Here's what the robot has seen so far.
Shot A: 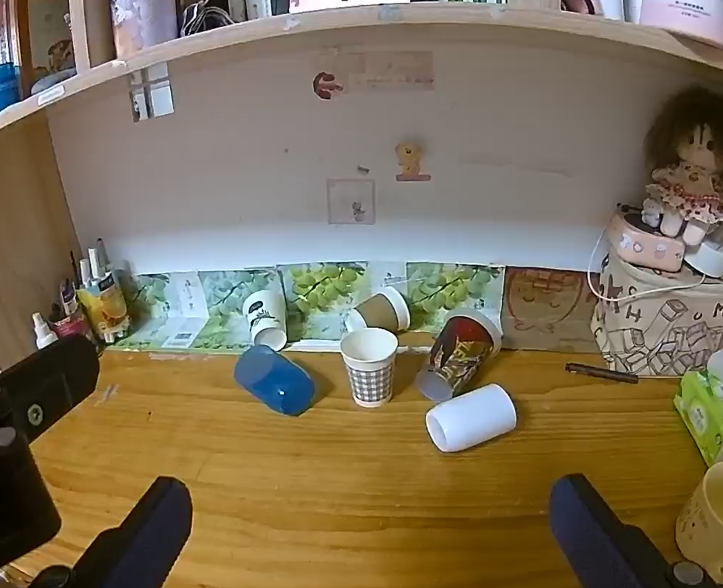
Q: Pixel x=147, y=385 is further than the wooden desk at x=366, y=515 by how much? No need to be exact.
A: 215 millimetres.
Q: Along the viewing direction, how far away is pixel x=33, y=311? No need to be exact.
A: 620 millimetres.
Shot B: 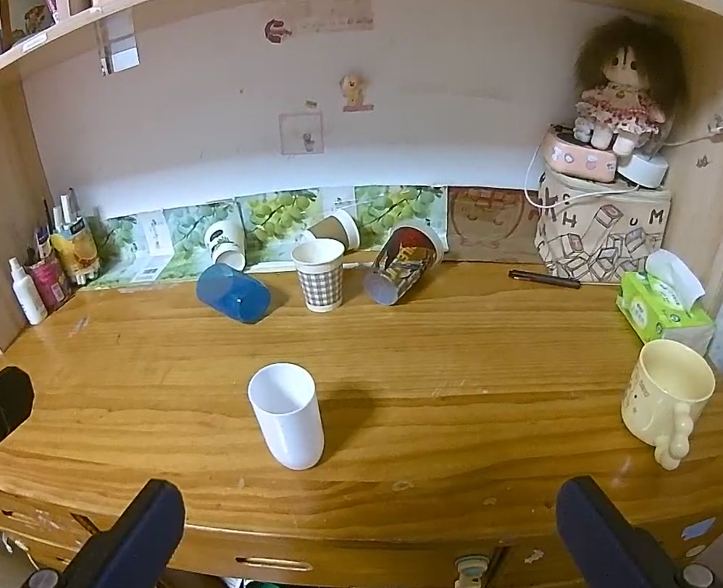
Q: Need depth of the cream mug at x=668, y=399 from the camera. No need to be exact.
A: 336 millimetres.
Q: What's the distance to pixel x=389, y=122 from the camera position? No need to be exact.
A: 670 millimetres.
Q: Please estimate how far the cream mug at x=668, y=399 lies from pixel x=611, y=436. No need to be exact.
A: 83 millimetres.
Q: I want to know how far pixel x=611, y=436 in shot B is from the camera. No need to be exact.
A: 395 millimetres.
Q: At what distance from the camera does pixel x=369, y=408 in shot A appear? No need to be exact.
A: 555 millimetres.
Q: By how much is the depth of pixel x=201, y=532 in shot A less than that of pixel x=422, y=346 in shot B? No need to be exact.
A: 134 millimetres.
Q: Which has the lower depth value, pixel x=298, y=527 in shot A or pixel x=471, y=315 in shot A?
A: Pixel x=298, y=527 in shot A.
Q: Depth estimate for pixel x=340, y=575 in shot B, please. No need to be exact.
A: 405 millimetres.
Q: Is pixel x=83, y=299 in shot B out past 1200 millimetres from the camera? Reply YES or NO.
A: NO.
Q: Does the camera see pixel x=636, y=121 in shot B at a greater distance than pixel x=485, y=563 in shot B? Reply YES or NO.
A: YES.
